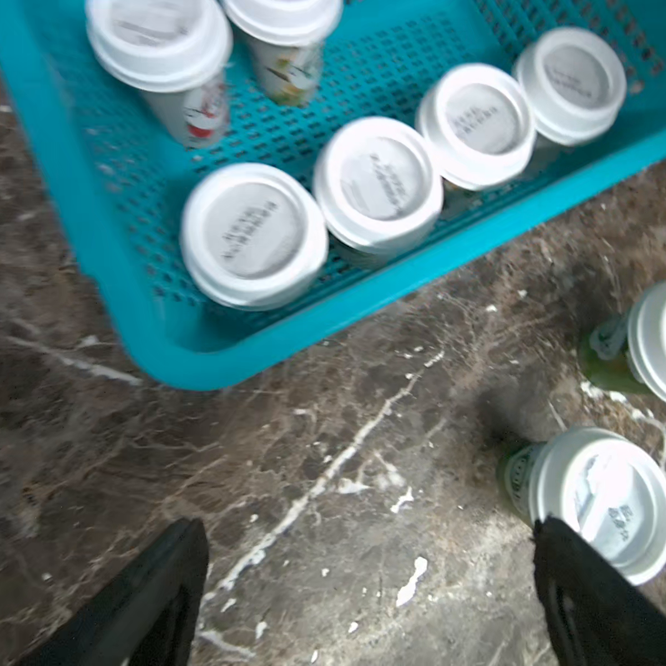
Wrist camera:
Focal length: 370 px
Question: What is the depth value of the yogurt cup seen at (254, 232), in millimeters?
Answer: 194

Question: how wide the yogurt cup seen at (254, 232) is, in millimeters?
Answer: 70

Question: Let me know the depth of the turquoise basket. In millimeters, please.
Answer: 188

